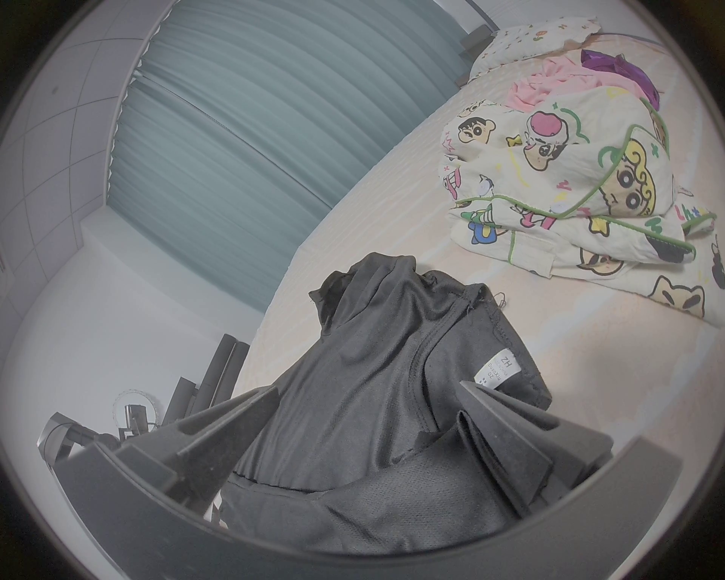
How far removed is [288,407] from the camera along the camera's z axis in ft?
0.856

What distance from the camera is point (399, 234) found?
32.1 centimetres

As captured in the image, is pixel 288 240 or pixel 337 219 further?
pixel 288 240

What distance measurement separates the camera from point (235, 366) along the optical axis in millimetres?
1731

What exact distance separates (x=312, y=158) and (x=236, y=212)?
0.859 meters

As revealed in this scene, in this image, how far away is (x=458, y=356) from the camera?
5.38 inches

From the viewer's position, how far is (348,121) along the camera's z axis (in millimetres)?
1067

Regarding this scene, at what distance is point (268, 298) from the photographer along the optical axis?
2.290 metres

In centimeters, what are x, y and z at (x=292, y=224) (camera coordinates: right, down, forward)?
(-61.2, -56.9, 160.7)

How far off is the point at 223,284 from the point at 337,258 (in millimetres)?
2248

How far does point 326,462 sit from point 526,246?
0.857ft

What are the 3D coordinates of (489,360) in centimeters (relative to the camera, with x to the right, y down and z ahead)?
(8.7, 4.8, 11.5)

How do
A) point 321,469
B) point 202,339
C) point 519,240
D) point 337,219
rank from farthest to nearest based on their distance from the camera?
point 202,339
point 337,219
point 321,469
point 519,240

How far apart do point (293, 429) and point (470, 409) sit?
0.243 meters

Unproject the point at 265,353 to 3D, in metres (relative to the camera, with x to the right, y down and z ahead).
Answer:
(-0.301, 0.198, 0.554)

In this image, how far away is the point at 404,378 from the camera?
0.503 feet

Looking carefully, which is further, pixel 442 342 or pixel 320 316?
pixel 320 316

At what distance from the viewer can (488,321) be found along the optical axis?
0.133 metres

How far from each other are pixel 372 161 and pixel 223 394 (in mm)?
2363

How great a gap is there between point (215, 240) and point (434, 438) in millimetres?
2278

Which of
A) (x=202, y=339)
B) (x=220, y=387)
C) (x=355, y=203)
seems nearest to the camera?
(x=355, y=203)

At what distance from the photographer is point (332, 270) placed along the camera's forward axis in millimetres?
474

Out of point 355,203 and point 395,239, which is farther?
point 355,203
